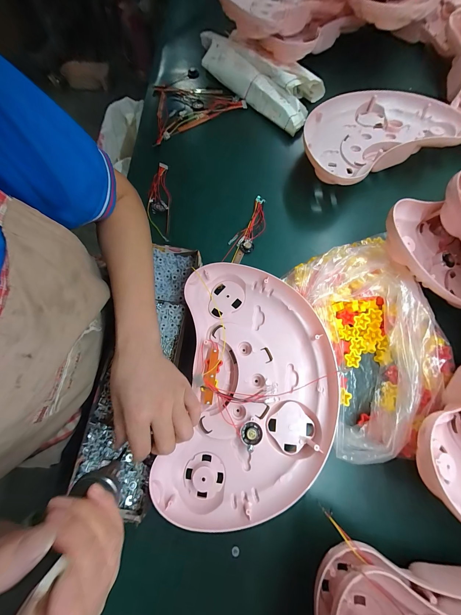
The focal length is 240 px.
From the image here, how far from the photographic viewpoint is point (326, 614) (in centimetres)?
27.6

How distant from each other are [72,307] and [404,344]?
1.405 feet

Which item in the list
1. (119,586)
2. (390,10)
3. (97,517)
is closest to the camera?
(97,517)

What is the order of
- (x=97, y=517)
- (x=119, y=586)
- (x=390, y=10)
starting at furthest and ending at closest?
1. (x=390, y=10)
2. (x=119, y=586)
3. (x=97, y=517)

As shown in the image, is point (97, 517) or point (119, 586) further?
point (119, 586)

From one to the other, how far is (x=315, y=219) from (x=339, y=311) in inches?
9.46

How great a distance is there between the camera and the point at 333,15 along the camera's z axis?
560 millimetres

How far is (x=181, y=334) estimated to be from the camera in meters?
0.370

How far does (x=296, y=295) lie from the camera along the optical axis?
0.362m

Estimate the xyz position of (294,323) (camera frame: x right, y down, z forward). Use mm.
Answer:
(100, 24, 374)

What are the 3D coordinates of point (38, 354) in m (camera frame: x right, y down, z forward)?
(-0.165, 0.041, 0.205)

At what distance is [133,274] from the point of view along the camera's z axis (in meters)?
0.307

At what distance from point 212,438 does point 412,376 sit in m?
0.279

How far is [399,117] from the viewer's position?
0.533 meters

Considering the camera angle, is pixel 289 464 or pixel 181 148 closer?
pixel 289 464

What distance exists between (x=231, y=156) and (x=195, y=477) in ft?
2.001

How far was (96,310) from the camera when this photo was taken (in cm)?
27.3

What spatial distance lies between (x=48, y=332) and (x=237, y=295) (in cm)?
25.1

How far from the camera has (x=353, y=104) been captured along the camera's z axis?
1.755 ft

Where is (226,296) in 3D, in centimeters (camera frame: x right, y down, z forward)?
(-0.6, -1.8, 39.0)

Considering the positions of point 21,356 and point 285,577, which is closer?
point 21,356

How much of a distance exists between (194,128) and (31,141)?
0.460 m

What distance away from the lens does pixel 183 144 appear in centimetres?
54.9
